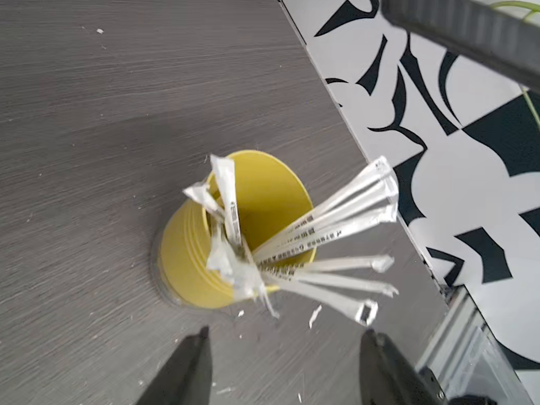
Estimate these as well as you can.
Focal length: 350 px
To bring the cup at column 187, row 270 to the horizontal middle of the image, push it to the right.
direction to move the straws at column 333, row 226 to reach the cup at column 187, row 270, left or right: left
